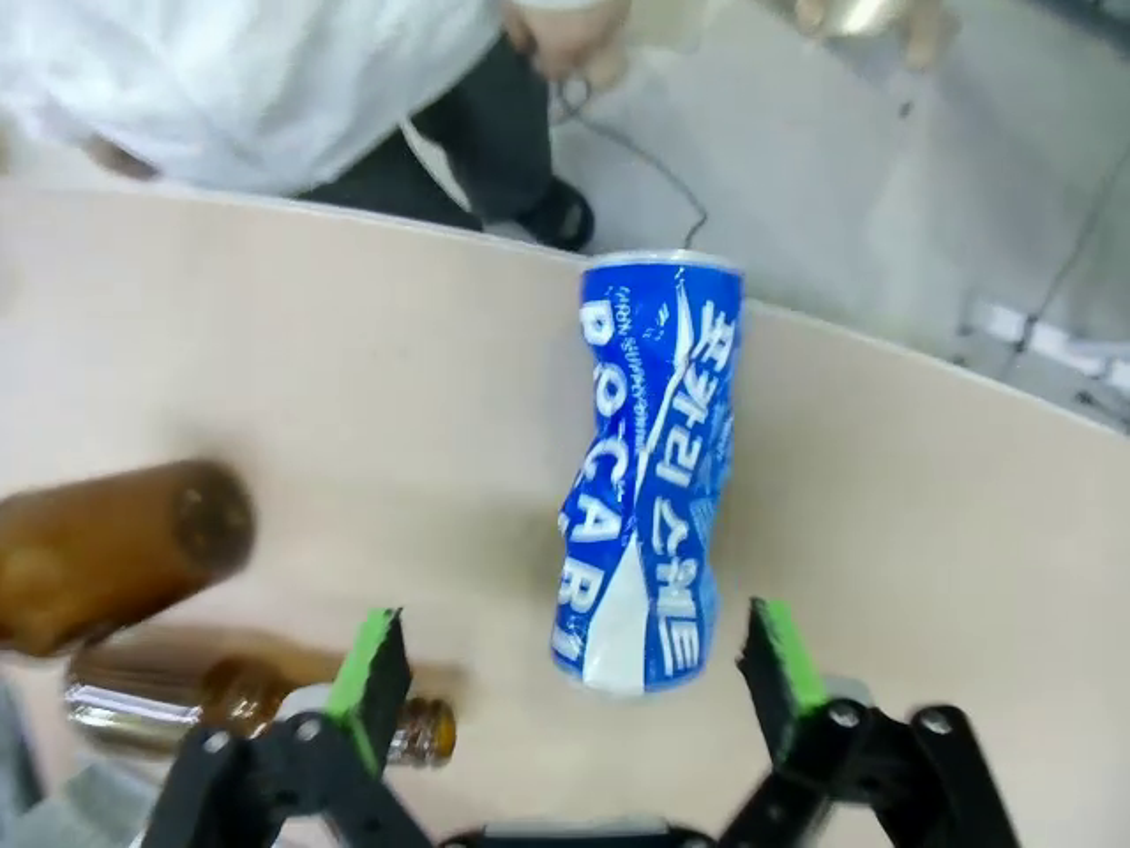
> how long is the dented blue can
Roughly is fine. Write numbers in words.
thirteen centimetres
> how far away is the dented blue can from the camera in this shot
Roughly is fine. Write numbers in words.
eighteen centimetres
